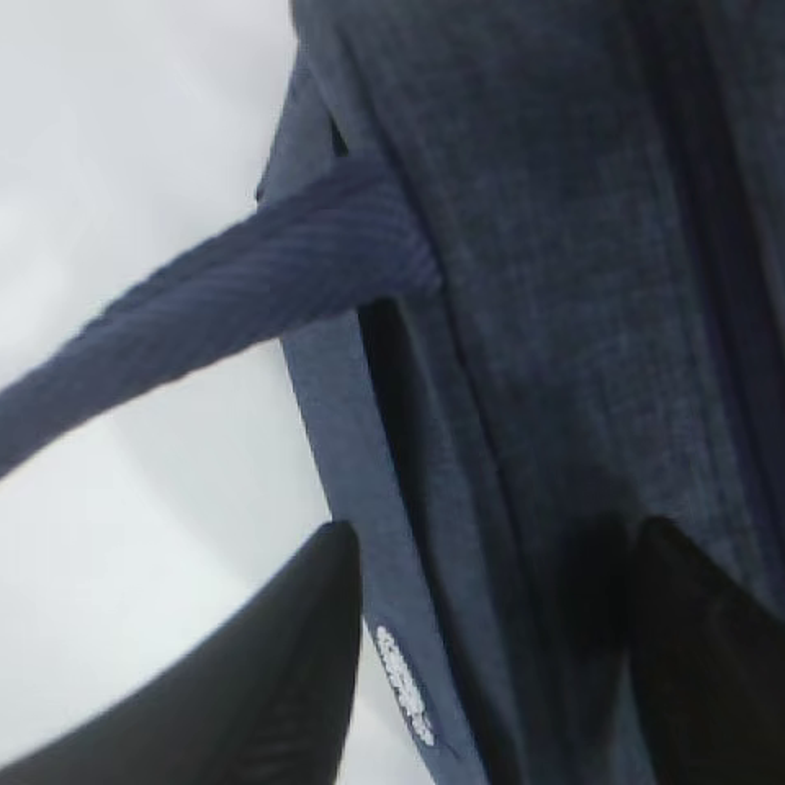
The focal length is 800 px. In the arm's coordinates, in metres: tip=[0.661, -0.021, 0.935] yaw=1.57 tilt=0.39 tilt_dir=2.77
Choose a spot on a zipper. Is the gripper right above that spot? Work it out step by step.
Zipper: at (779, 470)
Where the gripper would land: (494, 577)
Error right in the picture ≈ 0.042 m
Error up in the picture ≈ 0.017 m
Picture right, in the arm's axes = (cos(yaw), sin(yaw)) = (cos(1.57), sin(1.57)) = (0.001, 1.000)
Picture up, in the arm's axes = (-sin(yaw), cos(yaw)) = (-1.000, 0.001)
Move = error right × picture right + error up × picture up = 0.042 × (0.001, 1.000) + 0.017 × (-1.000, 0.001) = (-0.017, 0.042) m
Goal = tip + move = (0.661, -0.021) + (-0.017, 0.042) = (0.644, 0.021) m
Distance to move = √((-0.017)² + 0.042²) = 0.045 m
Lined up (within 0.02 m)? 0.045 ≥ 0.02, so no
